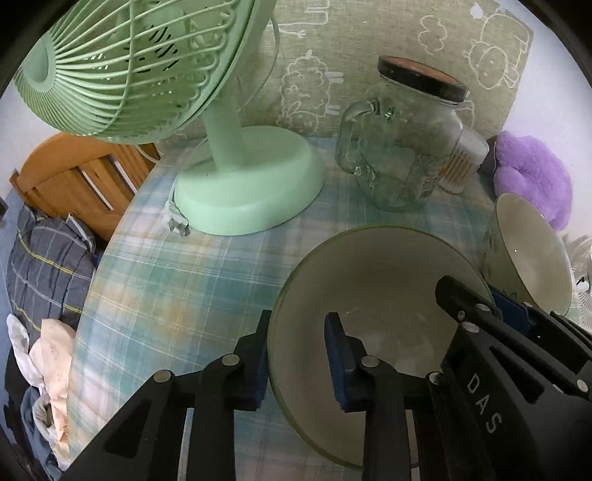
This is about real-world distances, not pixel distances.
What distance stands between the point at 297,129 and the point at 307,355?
0.285m

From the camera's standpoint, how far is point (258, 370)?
75 mm

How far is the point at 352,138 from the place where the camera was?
0.530 ft

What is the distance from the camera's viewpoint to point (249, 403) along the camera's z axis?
6.3cm

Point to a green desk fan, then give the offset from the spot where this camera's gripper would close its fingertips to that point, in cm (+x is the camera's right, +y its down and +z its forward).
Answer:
[244,192], offset (-5.0, -9.6, 7.2)

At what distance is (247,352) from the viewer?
0.084m

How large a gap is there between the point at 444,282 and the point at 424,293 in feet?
0.063

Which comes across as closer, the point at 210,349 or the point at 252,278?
the point at 210,349

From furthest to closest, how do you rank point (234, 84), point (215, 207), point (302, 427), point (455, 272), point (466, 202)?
point (466, 202) → point (215, 207) → point (234, 84) → point (455, 272) → point (302, 427)

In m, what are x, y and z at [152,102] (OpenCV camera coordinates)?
(-0.069, -0.073, 0.071)

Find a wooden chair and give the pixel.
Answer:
(74, 174)

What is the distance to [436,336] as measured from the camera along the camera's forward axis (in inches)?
5.05

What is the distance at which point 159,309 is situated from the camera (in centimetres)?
16.7

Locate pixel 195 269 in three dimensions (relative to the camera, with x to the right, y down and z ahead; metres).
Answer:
(-0.091, 0.010, 0.186)

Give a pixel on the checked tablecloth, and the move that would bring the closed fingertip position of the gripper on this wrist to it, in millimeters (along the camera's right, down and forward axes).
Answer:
[167,281], offset (-118, -13, 50)

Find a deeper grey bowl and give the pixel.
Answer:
(533,252)

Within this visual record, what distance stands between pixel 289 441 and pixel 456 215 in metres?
0.272

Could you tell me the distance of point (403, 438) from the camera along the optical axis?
4.1 cm

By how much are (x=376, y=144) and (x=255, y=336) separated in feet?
0.537

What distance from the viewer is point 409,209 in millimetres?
206

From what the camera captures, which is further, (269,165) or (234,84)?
(269,165)
